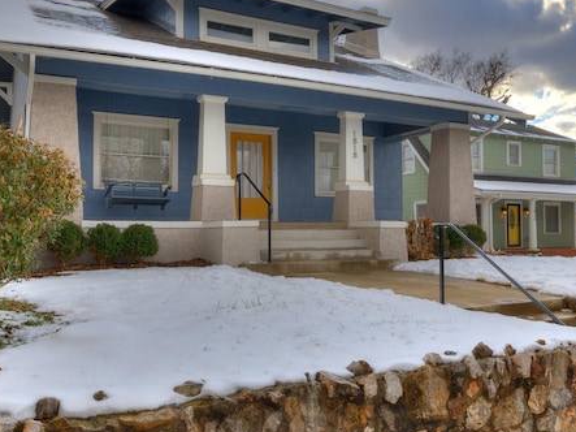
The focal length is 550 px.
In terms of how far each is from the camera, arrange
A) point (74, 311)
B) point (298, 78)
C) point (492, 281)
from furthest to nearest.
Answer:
point (298, 78) → point (492, 281) → point (74, 311)

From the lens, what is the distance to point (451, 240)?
11.1 meters

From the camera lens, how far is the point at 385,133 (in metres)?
13.5

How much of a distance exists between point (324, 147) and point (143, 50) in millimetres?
5089

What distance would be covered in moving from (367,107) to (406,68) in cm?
535

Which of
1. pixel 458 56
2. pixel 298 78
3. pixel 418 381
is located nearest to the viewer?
pixel 418 381

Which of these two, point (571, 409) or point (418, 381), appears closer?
point (418, 381)

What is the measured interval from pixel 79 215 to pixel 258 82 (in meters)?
3.63

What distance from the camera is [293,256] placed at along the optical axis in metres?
9.17

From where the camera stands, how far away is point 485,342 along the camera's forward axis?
143 inches

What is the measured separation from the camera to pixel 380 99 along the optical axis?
1062cm

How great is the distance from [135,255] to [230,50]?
480cm

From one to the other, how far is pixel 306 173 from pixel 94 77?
5.31 metres

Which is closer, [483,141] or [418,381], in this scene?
[418,381]

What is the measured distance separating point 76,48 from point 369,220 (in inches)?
234

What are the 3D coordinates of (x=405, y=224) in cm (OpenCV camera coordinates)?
(215, 15, 1005)

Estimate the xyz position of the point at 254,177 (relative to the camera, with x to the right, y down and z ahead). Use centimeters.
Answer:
(-73, -84, 1197)

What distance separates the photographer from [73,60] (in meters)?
8.28

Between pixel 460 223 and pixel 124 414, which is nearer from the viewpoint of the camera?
pixel 124 414

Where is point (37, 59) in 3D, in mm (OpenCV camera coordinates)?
(-3720, -2327, 8213)

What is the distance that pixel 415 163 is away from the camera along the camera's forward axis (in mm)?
20964

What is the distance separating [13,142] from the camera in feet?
12.7

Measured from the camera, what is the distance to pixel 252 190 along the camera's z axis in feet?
38.8
